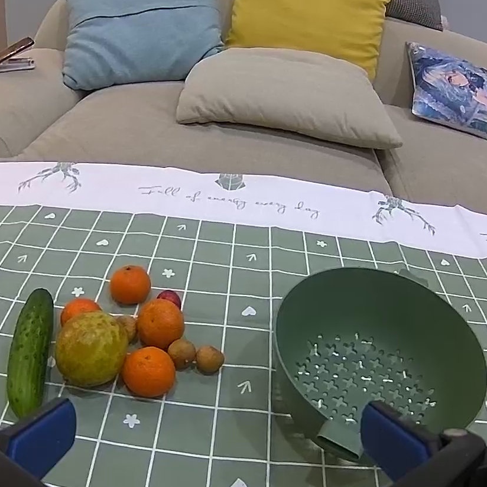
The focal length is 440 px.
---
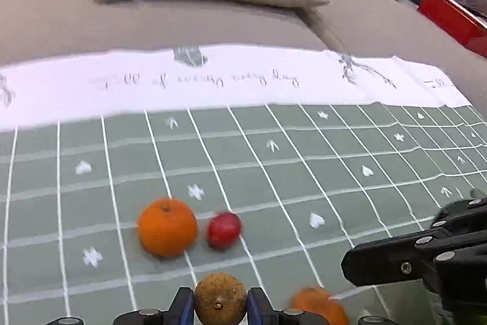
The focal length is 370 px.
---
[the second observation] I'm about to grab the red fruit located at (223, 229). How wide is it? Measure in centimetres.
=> Probably around 2.6 centimeters.
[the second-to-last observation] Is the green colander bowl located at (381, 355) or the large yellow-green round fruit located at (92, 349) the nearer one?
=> The large yellow-green round fruit is in front.
